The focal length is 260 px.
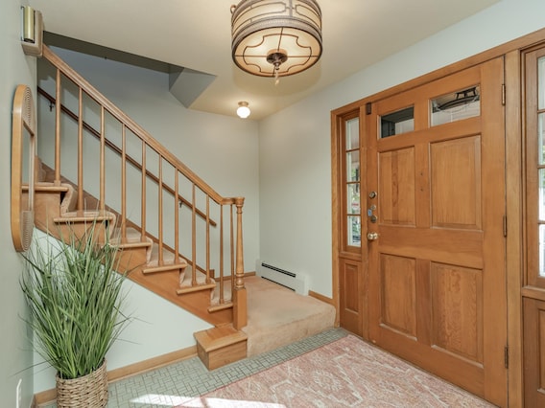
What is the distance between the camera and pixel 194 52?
210 centimetres

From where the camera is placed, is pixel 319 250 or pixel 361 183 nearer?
pixel 361 183

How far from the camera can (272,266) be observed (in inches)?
142

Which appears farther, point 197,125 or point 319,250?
point 197,125

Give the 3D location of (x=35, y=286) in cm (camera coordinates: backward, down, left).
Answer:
(-147, 48, 137)

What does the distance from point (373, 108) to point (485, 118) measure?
0.83 m

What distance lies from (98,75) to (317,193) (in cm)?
278

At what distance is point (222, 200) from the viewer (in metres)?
2.21

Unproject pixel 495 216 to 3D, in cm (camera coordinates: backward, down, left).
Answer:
(-169, 8, -137)

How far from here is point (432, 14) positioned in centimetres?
175

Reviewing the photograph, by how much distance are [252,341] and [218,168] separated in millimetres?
2310

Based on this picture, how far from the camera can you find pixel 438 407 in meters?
1.65

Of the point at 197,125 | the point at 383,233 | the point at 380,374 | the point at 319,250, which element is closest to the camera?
the point at 380,374

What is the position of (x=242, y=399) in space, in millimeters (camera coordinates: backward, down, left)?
(-1676, 1247, 196)

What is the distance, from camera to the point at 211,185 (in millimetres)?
3625

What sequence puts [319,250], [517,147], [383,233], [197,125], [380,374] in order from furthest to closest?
[197,125] → [319,250] → [383,233] → [380,374] → [517,147]

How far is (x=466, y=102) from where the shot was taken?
6.05 ft

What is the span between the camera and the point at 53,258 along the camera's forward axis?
149 cm

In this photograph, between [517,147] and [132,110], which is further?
[132,110]

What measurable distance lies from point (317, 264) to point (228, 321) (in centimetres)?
114

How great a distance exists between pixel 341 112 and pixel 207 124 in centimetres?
183

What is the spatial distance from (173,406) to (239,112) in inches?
110

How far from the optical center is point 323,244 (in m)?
2.86
